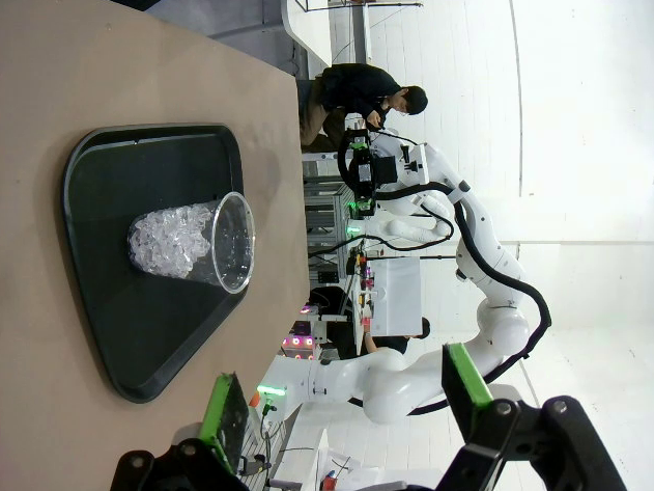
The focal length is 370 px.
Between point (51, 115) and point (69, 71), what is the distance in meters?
0.04

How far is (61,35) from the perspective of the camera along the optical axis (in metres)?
0.21

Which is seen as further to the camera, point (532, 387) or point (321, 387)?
point (532, 387)

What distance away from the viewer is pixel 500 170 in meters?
3.72

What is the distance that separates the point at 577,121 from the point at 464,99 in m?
1.34

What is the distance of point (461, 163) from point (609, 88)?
2.09 meters

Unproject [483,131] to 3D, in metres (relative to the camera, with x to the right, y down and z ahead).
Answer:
(1.661, -1.240, 3.638)

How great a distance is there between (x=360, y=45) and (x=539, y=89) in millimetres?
1974

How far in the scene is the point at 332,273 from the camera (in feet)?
9.39

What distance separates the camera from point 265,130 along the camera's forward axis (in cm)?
68.8

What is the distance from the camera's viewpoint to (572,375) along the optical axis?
322.8 centimetres

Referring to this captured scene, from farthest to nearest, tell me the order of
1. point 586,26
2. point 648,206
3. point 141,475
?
point 648,206 > point 586,26 > point 141,475

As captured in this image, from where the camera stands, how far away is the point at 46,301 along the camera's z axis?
0.762ft

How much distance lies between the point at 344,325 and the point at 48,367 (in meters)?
2.85

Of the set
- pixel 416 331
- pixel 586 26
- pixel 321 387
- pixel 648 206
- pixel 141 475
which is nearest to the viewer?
pixel 141 475

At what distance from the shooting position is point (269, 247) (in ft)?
2.40

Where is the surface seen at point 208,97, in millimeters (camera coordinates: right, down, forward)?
(-163, -205, 471)

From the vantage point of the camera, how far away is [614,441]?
225.0cm

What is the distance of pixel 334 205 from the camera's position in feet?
8.16

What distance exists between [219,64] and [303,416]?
3392 mm

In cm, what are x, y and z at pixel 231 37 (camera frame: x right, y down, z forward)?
(-30.0, -65.1, 102.4)

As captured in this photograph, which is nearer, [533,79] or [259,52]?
[259,52]
